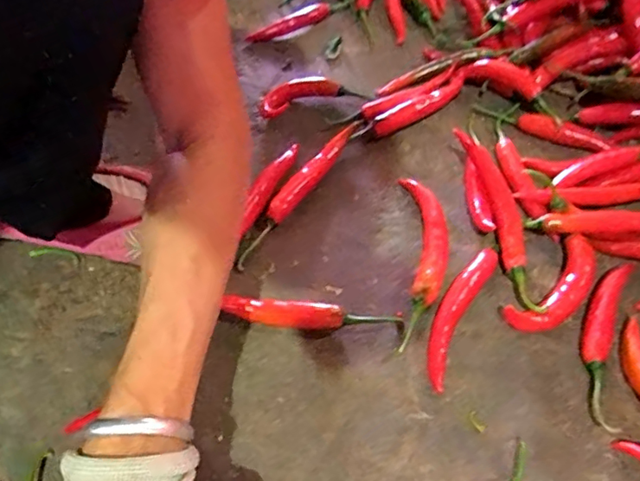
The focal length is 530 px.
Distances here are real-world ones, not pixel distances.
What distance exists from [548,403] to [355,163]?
27.0cm

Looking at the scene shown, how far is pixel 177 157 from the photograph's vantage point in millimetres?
341

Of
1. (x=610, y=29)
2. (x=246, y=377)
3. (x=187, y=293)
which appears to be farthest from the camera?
(x=610, y=29)

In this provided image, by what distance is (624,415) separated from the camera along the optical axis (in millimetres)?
366

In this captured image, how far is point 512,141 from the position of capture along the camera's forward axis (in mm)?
505

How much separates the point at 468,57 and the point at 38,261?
47.8 centimetres

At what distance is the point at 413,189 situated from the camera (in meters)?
0.482

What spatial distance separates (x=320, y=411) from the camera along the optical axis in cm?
38.5

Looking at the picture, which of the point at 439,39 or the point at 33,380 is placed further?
the point at 439,39

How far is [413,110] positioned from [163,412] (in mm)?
383

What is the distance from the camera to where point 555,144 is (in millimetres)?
513

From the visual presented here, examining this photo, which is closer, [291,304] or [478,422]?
[478,422]

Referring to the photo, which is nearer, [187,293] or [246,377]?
[187,293]

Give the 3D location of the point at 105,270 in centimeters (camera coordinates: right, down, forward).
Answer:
(-19.0, 2.6, 47.0)

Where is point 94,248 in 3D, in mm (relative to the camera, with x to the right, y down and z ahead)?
(-191, 7, 451)

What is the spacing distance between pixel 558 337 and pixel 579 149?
0.663 ft

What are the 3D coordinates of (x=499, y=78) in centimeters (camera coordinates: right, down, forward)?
(19.0, -17.2, 56.4)

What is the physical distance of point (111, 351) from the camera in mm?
426

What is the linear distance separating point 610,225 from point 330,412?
10.66 inches

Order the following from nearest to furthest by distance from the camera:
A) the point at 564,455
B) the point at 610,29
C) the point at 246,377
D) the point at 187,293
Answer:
the point at 187,293
the point at 564,455
the point at 246,377
the point at 610,29

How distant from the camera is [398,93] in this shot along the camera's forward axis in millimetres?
558

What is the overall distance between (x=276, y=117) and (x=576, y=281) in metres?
0.321

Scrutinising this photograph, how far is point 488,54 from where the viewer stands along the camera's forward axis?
0.564 meters
